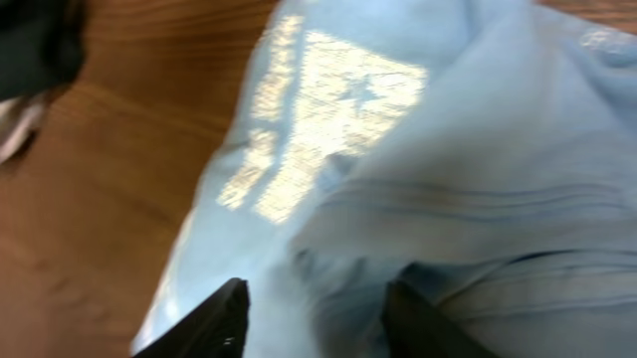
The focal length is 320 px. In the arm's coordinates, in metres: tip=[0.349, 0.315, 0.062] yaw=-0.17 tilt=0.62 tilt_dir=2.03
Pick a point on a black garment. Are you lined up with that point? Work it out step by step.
Black garment: pixel (41, 50)
Where the gripper would land if lowered straight down: (345, 274)
Offset right in the picture ≈ -0.258 m
Offset up in the picture ≈ 0.142 m
Picture right, in the arm's axes = (cos(yaw), sin(yaw)) = (cos(-0.17), sin(-0.17)) = (0.986, -0.169)
Picture up, in the arm's axes = (-sin(yaw), cos(yaw)) = (0.169, 0.986)
Move = offset right · picture right + offset up · picture up = -0.258 · (0.986, -0.169) + 0.142 · (0.169, 0.986) = (-0.230, 0.184) m
New position = tip + move = (0.349, 0.315) + (-0.230, 0.184) = (0.119, 0.499) m
Length of the move = √((-0.230)² + 0.184²) = 0.295 m
Lined up (within 0.02 m)? 0.295 ≥ 0.02, so no
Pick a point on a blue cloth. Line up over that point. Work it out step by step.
Blue cloth: pixel (485, 194)
Where the gripper would land if lowered straight down: (345, 274)
Offset right in the picture ≈ 0.049 m
Offset up in the picture ≈ 0.030 m
Picture right, in the arm's axes = (cos(yaw), sin(yaw)) = (cos(-0.17), sin(-0.17)) = (0.986, -0.169)
Picture up, in the arm's axes = (-sin(yaw), cos(yaw)) = (0.169, 0.986)
Move = offset right · picture right + offset up · picture up = 0.049 · (0.986, -0.169) + 0.030 · (0.169, 0.986) = (0.053, 0.021) m
New position = tip + move = (0.349, 0.315) + (0.053, 0.021) = (0.402, 0.336) m
Length of the move = √(0.053² + 0.021²) = 0.057 m
Lined up before moving (within 0.02 m)? 0.057 ≥ 0.02, so no
